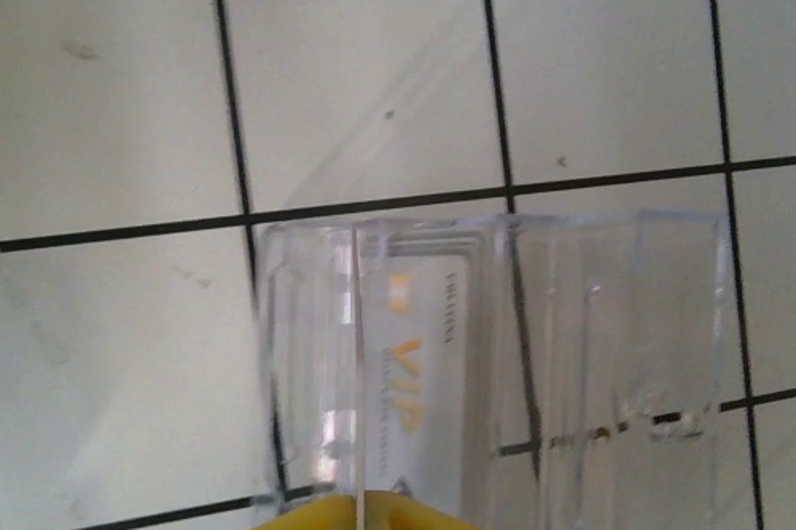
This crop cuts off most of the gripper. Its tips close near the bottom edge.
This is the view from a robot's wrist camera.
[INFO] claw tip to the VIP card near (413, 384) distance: 5.5 in
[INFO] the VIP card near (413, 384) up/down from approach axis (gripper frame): down: 2.4 in
